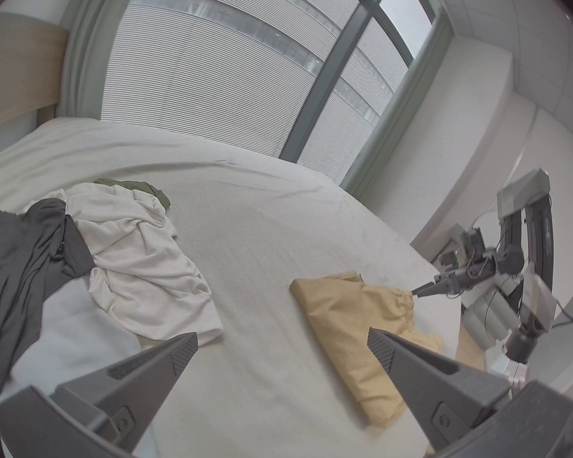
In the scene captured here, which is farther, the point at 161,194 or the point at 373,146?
the point at 373,146

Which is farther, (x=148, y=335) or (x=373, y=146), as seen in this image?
(x=373, y=146)

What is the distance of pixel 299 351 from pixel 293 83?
5.134 ft

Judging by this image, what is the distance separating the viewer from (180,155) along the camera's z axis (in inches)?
22.19

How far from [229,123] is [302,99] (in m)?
0.61

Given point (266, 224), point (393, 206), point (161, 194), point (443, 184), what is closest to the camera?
point (161, 194)

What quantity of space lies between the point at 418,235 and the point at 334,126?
1383 millimetres

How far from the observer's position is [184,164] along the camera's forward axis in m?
0.50

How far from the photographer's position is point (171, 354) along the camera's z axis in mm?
60

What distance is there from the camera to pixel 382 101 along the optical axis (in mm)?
1493

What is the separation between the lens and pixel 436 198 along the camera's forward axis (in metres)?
1.55

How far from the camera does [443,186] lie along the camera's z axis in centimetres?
148.9

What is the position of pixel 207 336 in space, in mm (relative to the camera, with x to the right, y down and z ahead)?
(-90, 122, 175)

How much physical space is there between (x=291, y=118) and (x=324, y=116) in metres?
0.27

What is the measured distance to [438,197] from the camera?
153.2cm

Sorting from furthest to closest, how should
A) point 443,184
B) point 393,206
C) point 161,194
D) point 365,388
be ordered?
point 393,206
point 443,184
point 161,194
point 365,388

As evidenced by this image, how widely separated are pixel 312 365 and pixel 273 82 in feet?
4.94

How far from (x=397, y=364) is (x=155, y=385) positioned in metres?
0.10

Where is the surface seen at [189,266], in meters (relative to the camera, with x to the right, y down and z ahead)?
(-0.132, 0.050, 0.225)

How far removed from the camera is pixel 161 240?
0.21 metres

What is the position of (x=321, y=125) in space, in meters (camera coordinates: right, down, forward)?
(0.294, -0.863, 1.406)

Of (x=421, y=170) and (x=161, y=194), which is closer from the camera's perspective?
(x=161, y=194)

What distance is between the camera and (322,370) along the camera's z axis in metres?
0.20
